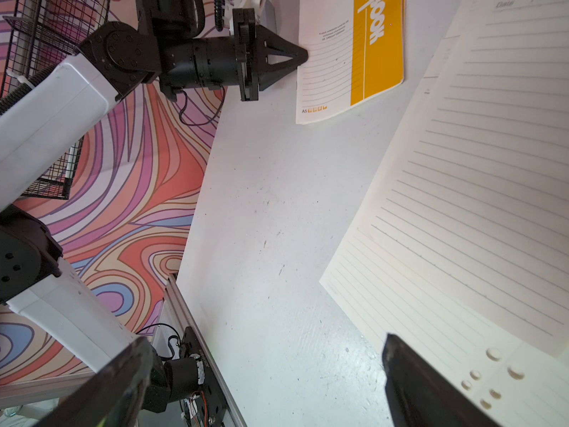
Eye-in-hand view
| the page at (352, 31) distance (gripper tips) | 14.7 inches. |
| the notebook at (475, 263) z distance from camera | 7.1 inches. |
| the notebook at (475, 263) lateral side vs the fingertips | Right. |
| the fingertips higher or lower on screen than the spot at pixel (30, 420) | Higher. |
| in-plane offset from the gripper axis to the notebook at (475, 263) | 6.1 inches to the right and 1.0 inches down. |
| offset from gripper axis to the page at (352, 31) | 4.3 inches to the right and 5.8 inches up. |
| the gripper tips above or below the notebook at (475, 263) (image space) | Below. |
